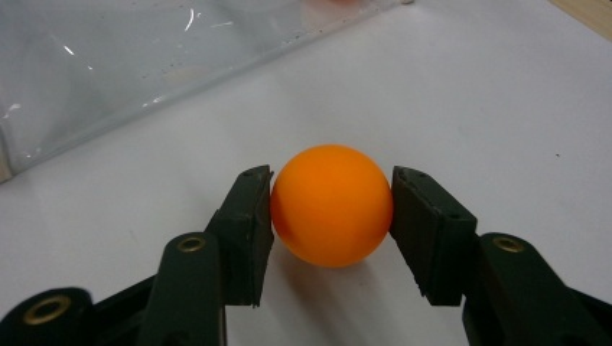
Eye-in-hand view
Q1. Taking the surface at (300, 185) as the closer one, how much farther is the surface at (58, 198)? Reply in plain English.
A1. That's about 4.9 centimetres.

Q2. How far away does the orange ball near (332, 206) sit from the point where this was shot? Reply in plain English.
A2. Roughly 7.3 centimetres.

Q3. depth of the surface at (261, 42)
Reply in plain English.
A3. Roughly 17.6 centimetres from the viewpoint.

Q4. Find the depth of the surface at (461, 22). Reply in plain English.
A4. Maybe 20.0 centimetres.

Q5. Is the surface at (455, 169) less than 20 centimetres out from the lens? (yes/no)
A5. Yes

